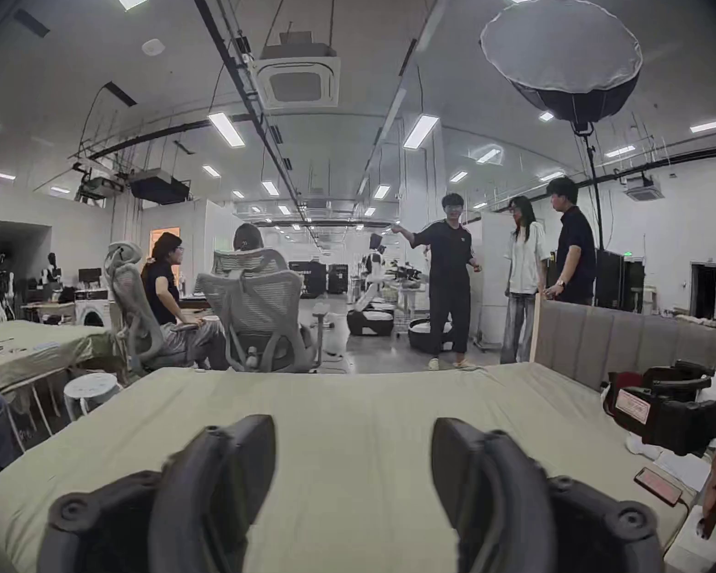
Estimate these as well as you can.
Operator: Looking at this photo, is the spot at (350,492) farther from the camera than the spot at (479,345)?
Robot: nope
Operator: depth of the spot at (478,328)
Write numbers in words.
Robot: three hundred seventeen centimetres
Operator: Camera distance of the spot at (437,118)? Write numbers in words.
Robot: three hundred forty-one centimetres
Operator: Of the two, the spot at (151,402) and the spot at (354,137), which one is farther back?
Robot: the spot at (354,137)
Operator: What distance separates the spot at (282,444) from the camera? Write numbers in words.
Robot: fifty-eight centimetres
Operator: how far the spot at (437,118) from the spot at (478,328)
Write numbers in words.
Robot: three hundred seventeen centimetres
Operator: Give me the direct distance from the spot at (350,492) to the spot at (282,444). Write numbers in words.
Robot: twenty-four centimetres
